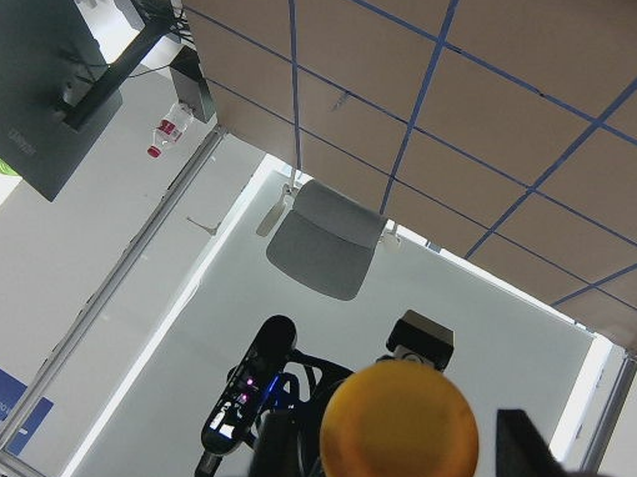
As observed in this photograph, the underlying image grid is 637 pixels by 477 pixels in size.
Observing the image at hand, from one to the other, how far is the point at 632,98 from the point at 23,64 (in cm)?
104.1

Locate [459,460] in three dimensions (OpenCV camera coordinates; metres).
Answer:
(0.036, 0.057, 0.146)

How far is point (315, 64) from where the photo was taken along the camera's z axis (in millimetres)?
1009

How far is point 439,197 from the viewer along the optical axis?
120.8 centimetres

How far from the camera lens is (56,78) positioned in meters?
1.21

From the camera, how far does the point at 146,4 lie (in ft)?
4.16

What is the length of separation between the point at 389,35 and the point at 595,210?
45.1 centimetres

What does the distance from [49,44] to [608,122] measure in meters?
1.02

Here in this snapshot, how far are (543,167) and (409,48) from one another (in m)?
0.30

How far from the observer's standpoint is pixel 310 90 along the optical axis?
109.0 centimetres

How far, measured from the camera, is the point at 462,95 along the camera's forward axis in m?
0.87

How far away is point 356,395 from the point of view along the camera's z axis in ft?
0.51

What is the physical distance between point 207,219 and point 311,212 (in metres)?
0.53

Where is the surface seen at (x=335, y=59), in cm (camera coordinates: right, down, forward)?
(2.8, -29.8, 96.1)

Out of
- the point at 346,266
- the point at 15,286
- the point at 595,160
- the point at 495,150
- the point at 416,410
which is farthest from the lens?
the point at 15,286

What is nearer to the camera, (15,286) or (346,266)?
(346,266)

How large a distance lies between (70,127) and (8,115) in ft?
0.43

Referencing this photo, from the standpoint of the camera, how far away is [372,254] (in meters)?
2.34

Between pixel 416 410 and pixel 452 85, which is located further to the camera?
pixel 452 85

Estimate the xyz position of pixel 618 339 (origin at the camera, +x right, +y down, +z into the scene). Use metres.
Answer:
(0.719, 0.241, 1.354)

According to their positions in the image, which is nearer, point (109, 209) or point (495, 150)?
point (495, 150)

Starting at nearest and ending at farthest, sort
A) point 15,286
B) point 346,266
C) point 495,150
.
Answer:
point 495,150
point 346,266
point 15,286

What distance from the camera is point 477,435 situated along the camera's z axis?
152 mm
